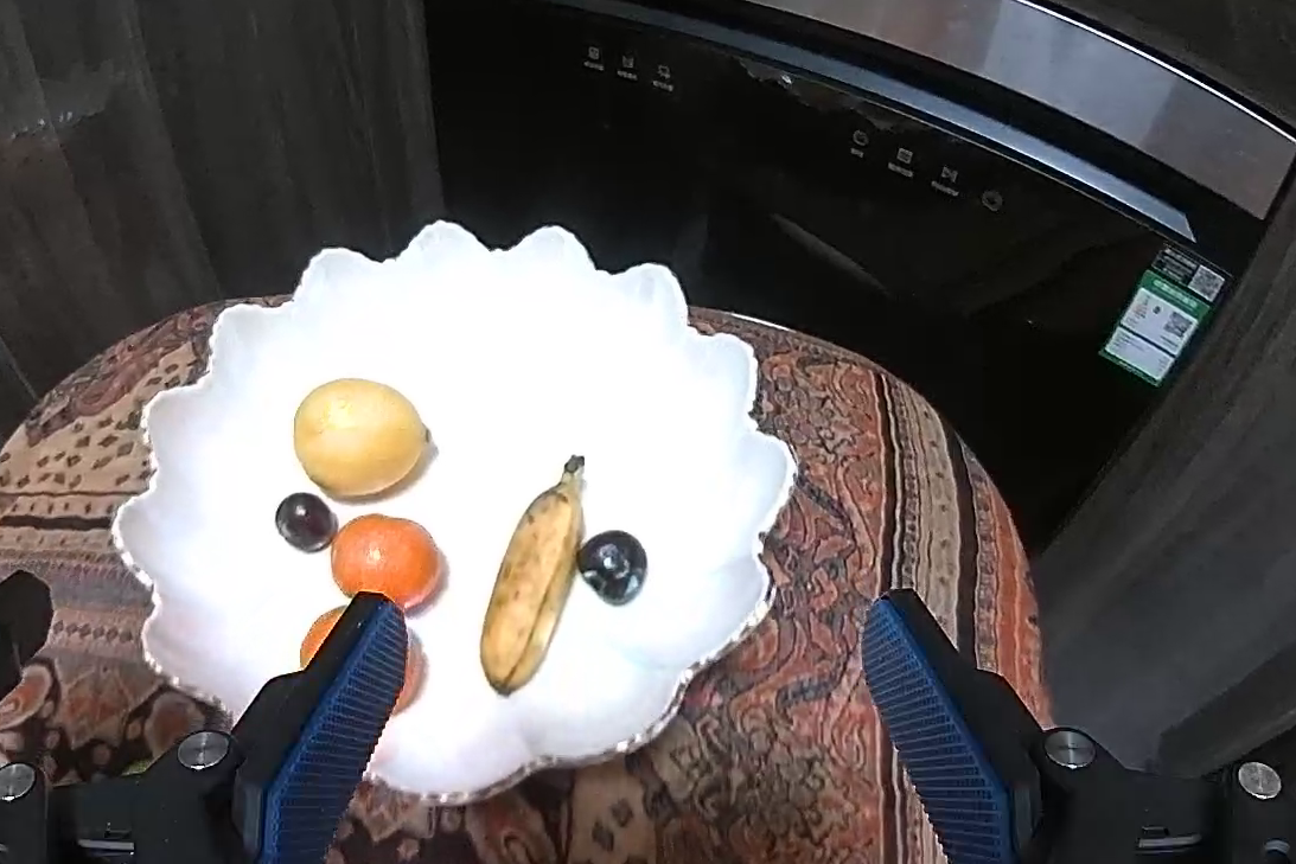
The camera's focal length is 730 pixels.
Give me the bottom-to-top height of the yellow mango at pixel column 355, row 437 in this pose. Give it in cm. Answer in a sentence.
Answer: The yellow mango at pixel column 355, row 437 rises 5.6 centimeters from the table.
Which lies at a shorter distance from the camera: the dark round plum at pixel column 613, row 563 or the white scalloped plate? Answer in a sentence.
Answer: The nearer to the camera, of the dark round plum at pixel column 613, row 563 and the white scalloped plate, is the dark round plum.
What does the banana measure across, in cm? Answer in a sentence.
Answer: The span of the banana from edge to edge is 2.9 centimeters.
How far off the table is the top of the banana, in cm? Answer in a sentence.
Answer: The top of the banana is 3.1 centimeters above the table.
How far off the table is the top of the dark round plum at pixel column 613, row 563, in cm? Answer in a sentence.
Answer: The top of the dark round plum at pixel column 613, row 563 is 2.9 centimeters above the table.
